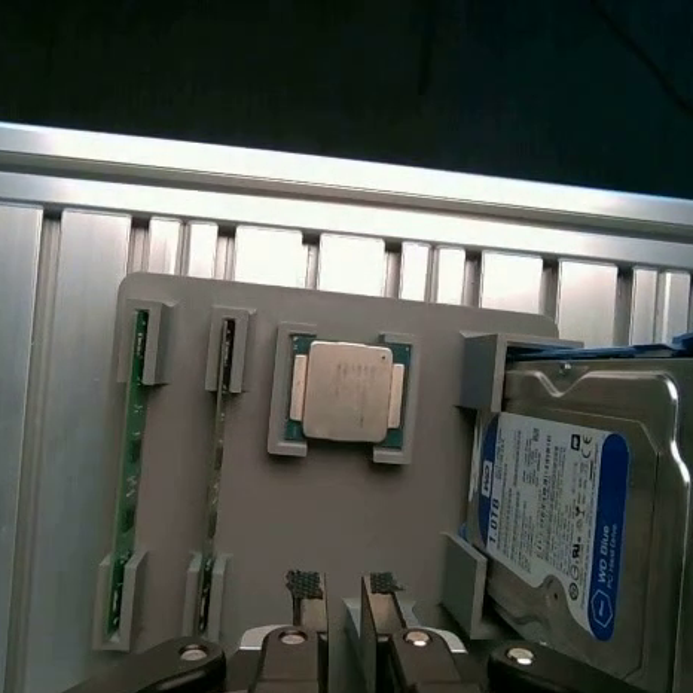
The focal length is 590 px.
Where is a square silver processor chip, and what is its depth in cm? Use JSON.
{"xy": [348, 375], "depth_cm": 25.7}
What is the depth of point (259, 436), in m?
0.267
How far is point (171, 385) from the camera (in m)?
0.265
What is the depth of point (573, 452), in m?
0.187
